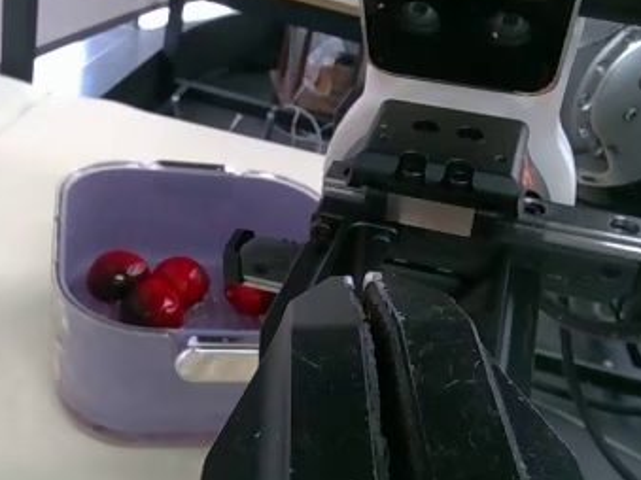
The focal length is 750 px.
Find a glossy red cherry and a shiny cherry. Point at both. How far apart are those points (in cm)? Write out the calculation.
Glossy red cherry: at (120, 271), depth ≈ 38.4 cm
Shiny cherry: at (182, 273), depth ≈ 39.8 cm
Offset across the image ≈ 3.0 cm
Depth offset = 39.8 - 38.4 = 1.4 cm
Total distance = sqrt(offset across the image^2 + depth offset^2) = sqrt(3.0^2 + 1.4^2) = 3.3 cm
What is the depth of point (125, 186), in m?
0.39
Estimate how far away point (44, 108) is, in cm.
63.0
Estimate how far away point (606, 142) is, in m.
0.25
